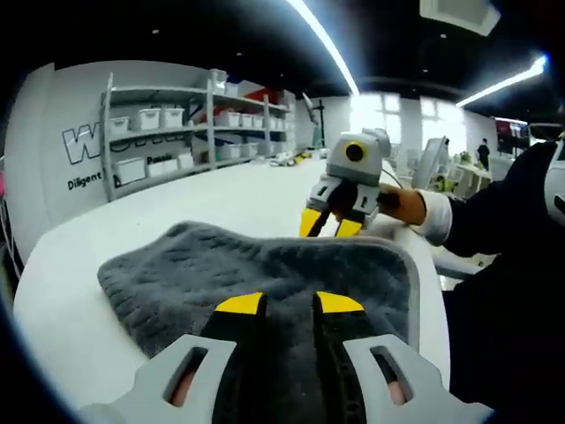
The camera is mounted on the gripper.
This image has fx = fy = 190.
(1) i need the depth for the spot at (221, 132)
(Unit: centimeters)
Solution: 309.0 cm.
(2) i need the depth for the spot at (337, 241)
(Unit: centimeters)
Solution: 17.0 cm.
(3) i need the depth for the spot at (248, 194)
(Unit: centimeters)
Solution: 56.2 cm.
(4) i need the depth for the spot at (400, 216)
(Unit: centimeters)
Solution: 27.0 cm.
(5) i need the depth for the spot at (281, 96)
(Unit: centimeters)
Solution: 435.9 cm.
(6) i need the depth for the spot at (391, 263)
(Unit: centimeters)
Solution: 14.9 cm.
